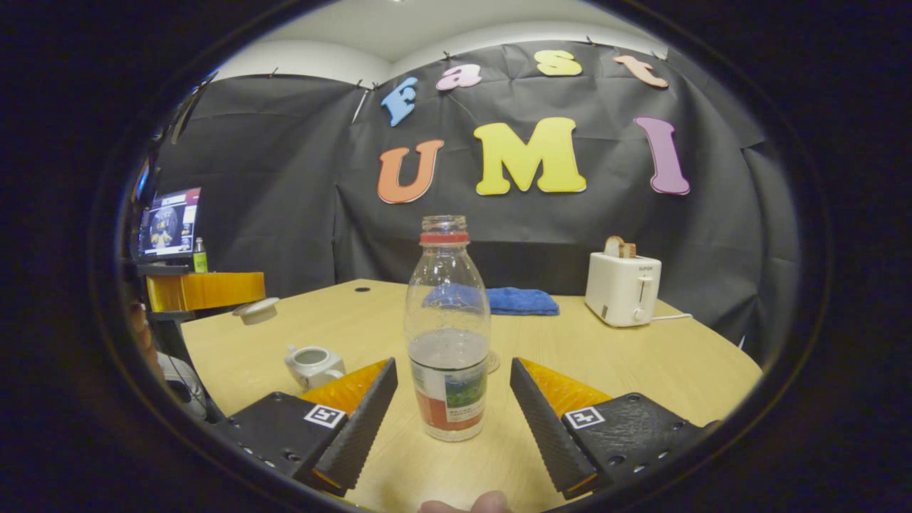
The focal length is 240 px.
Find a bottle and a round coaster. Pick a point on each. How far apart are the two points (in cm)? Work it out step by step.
Bottle: at (447, 308), depth ≈ 14.1 cm
Round coaster: at (495, 365), depth ≈ 31.5 cm
Difference across the image ≈ 13.8 cm
Depth difference = 31.5 − 14.1 = 17.4 cm
Total distance = √(difference across the image² + depth difference²) = √(13.8² + 17.4²) = 22.2 cm
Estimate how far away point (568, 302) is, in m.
0.60
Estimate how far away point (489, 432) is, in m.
0.18
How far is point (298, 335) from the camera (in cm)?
39.1
